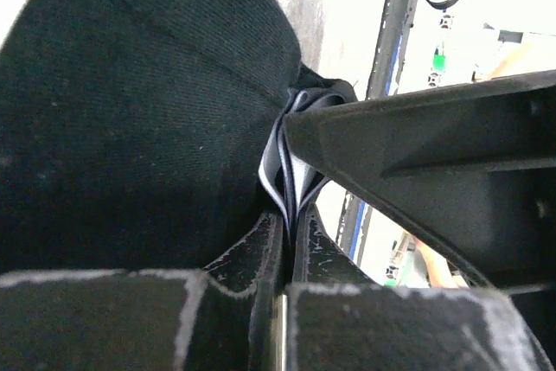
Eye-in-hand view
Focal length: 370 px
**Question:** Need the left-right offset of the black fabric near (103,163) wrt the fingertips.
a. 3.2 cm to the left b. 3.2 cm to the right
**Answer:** a

